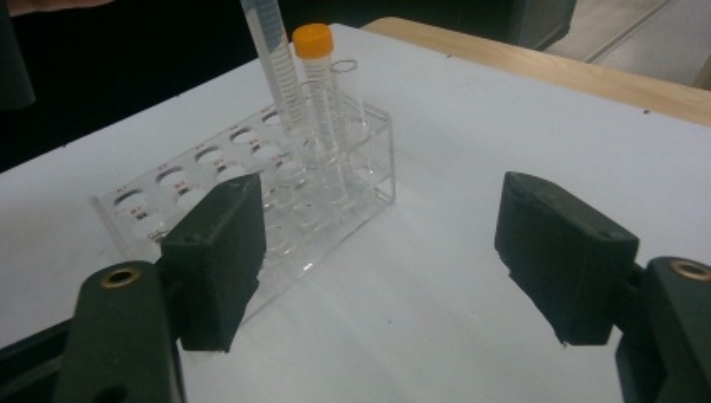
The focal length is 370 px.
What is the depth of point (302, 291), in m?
0.221
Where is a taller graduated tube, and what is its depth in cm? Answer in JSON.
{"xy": [267, 20], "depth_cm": 17.5}
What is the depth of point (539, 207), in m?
0.077
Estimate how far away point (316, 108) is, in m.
0.212
